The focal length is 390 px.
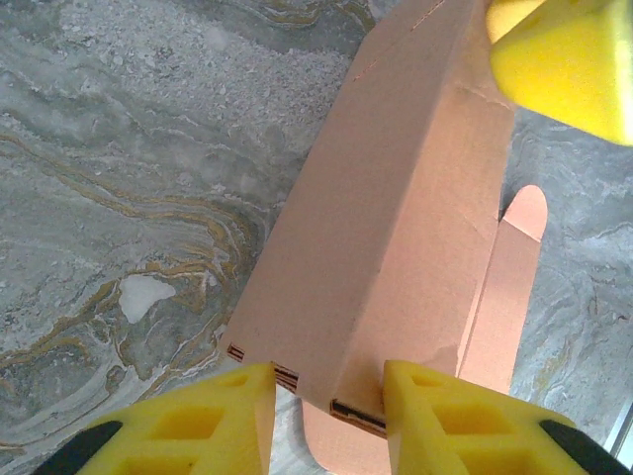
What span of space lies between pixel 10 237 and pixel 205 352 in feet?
0.285

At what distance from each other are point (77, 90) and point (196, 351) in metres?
0.121

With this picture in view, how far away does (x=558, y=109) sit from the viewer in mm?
97

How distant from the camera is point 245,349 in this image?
142 millimetres

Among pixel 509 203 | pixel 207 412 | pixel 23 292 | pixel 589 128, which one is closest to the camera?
pixel 207 412

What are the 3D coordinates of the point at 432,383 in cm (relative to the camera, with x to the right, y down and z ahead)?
(2.2, 2.9, 7.8)

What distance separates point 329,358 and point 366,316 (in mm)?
14

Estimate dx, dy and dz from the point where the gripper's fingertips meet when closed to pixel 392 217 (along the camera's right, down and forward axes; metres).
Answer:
(0.017, -0.041, 0.010)

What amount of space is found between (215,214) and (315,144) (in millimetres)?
63

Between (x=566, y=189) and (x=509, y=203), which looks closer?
(x=509, y=203)

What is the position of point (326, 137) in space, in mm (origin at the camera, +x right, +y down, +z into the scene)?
(3, -49, 189)

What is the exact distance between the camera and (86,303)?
15.2 centimetres

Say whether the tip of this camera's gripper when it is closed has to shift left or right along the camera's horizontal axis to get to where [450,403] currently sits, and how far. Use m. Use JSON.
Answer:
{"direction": "right", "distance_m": 0.022}

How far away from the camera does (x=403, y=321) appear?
98 millimetres

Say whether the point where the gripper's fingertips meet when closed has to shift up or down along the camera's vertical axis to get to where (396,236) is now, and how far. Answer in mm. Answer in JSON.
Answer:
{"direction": "up", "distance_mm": 36}

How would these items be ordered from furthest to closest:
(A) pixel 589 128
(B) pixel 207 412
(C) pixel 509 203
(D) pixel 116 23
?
(C) pixel 509 203 → (D) pixel 116 23 → (A) pixel 589 128 → (B) pixel 207 412

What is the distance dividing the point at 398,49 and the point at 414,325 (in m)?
0.122

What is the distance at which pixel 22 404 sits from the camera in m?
0.139

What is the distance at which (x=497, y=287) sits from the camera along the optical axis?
252 millimetres

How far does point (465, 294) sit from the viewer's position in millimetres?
108

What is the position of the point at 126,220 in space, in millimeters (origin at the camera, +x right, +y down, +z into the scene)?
(-82, -8, 162)

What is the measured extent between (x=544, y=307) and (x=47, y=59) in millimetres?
323

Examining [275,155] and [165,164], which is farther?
[275,155]

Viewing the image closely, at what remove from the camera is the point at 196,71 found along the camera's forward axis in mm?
183

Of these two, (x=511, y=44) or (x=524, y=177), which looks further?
(x=524, y=177)

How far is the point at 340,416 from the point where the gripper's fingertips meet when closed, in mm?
8

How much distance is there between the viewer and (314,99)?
0.692 ft
